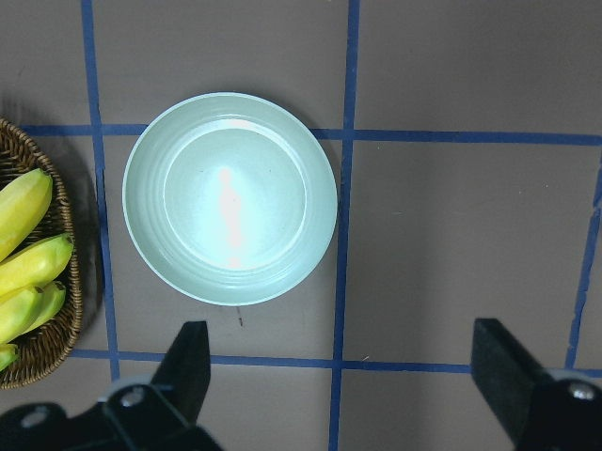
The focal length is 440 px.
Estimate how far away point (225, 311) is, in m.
0.45
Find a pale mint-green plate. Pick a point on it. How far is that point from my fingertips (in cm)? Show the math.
Where the fingertips would meet: pixel (340, 330), depth ≈ 15.9 cm
Pale mint-green plate: pixel (230, 197), depth ≈ 42.1 cm
Forward = object depth - fingertip depth = 42.1 - 15.9 = 26.2 cm
Right of the fingertips ≈ -8.6 cm
Down from the fingertips ≈ -6.4 cm
Total distance = √(forward² + right² + down²) = √(26.2² + (-8.6)² + (-6.4)²) = 28.3 cm
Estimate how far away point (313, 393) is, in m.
0.47
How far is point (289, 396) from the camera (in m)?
0.47
